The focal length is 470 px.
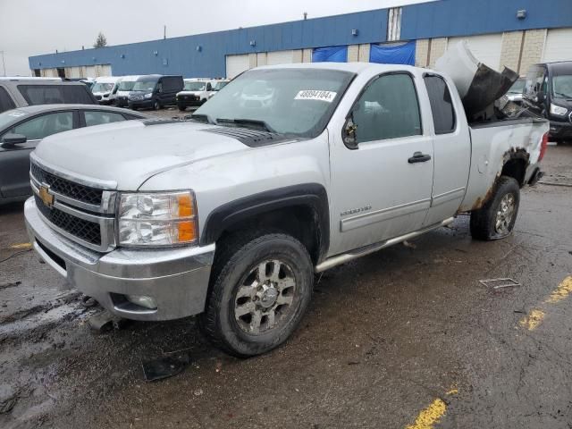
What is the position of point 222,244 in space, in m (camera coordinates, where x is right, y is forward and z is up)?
(-0.38, 2.79, -0.18)

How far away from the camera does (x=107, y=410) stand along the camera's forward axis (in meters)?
2.52

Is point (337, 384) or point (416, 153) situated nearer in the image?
point (337, 384)

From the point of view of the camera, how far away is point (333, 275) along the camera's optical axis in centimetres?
442

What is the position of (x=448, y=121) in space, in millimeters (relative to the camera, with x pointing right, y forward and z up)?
(1452, 4215, 836)

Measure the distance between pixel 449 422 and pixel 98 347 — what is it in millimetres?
2212

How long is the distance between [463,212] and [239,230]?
2.81 m

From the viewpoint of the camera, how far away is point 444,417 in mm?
2512

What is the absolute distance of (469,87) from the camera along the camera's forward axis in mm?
4816

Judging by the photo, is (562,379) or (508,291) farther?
(508,291)

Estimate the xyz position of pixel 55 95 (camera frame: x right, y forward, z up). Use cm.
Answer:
(-383, 783, 198)

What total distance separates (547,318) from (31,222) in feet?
12.6

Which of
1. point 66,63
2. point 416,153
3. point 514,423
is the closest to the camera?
point 514,423

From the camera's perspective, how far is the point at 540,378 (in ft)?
9.34

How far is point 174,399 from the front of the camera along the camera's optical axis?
2631 millimetres

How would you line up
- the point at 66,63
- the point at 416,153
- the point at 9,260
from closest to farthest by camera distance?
1. the point at 416,153
2. the point at 9,260
3. the point at 66,63

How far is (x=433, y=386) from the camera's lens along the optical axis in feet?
9.09

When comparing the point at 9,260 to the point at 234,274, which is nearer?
the point at 234,274

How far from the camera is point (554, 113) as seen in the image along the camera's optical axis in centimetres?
1278

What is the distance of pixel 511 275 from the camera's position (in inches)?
174

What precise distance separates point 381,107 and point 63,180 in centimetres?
232

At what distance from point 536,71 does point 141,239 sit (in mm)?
15218

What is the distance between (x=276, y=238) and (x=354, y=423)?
3.69 feet
